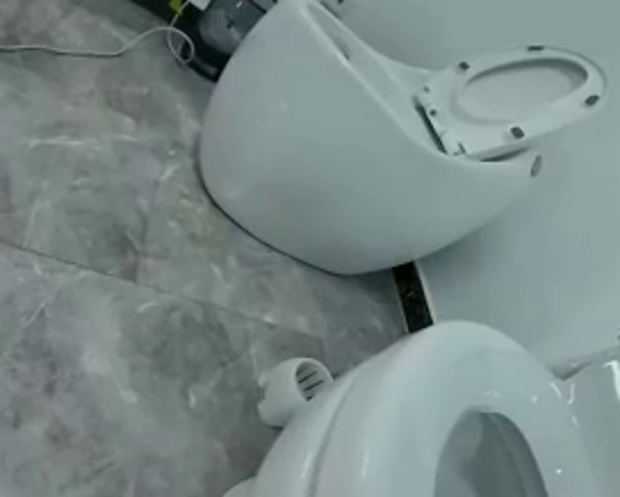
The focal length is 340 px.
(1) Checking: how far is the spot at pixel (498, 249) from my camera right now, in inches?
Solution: 37.0 in.
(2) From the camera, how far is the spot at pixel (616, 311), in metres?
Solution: 0.606 m.
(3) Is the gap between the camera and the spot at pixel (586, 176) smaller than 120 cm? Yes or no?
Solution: Yes.
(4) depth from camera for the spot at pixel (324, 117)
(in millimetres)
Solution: 583 mm.
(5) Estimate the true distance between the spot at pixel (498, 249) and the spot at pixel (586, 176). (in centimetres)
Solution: 34.5 cm.
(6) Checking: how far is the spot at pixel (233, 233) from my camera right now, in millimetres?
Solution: 774 mm.
